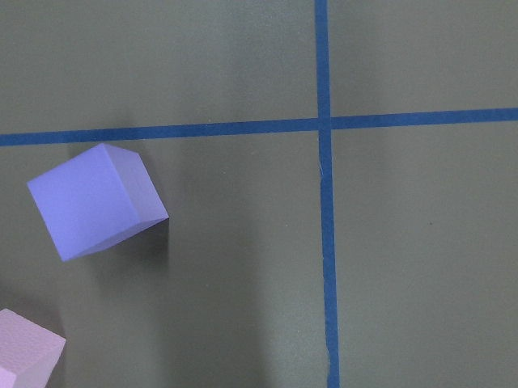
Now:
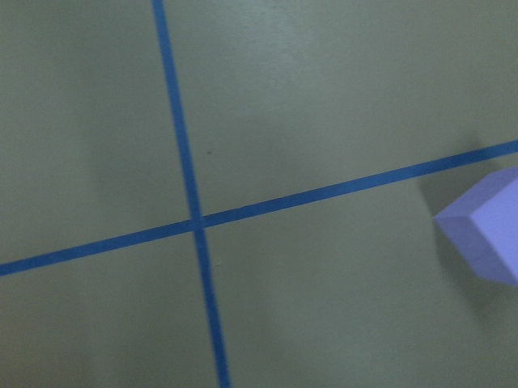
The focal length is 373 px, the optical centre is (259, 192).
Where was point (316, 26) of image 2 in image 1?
out of view
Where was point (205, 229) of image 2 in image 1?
out of view
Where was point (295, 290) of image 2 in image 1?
hidden
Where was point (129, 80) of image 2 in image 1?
out of view
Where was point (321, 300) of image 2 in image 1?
hidden
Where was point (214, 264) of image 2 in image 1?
out of view
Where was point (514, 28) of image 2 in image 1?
out of view
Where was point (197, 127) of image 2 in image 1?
out of view
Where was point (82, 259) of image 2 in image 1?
out of view
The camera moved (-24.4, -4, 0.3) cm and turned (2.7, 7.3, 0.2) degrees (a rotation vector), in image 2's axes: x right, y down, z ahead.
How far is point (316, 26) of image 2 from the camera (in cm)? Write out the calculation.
Match in image 1: out of view, so can't triangulate
Estimated depth ≈ 29.8 cm
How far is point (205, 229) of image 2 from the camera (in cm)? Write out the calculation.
Match in image 1: out of view, so can't triangulate
Estimated depth ≈ 28.7 cm
